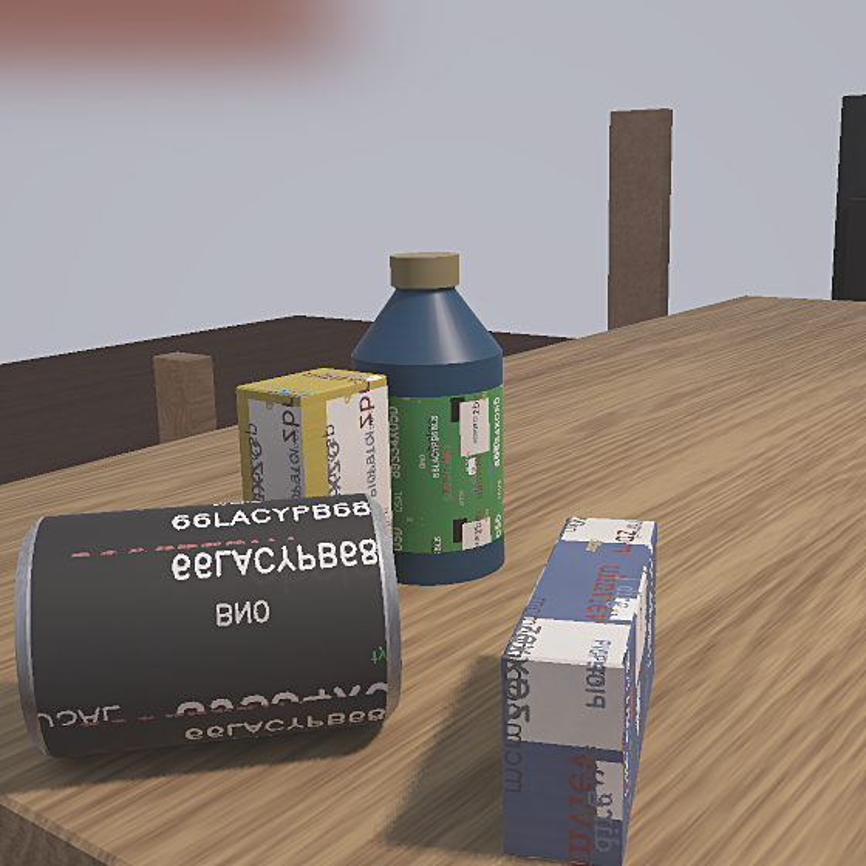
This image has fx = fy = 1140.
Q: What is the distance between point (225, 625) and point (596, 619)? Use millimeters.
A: 106 mm
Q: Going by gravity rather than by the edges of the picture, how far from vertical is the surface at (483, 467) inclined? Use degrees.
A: 0 deg
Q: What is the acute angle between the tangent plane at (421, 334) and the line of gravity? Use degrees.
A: 36 deg
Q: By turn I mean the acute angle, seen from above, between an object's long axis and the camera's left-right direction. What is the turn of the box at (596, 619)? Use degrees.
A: 75 deg
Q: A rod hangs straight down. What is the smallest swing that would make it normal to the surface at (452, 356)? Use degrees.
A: 56 deg
